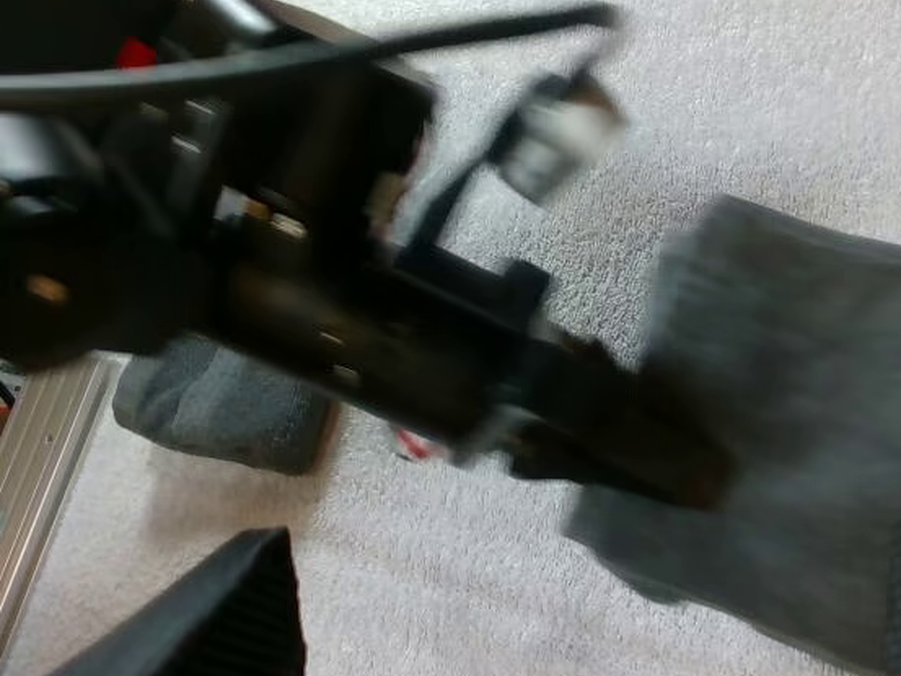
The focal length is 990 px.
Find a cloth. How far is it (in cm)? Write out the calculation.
Location: (849, 364)
Endpoints: (743, 618), (876, 242)
Apparent span = sqrt((876 - 743)**2 + (618 - 242)**2) = 399 px
True span ~ 16.9 cm
Depth = focal length * true span / apparent span = 990 * 16.9 / 399 = 41.9 cm
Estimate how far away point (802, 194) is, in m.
0.455
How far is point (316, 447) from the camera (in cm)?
54.3
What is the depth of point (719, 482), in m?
0.391
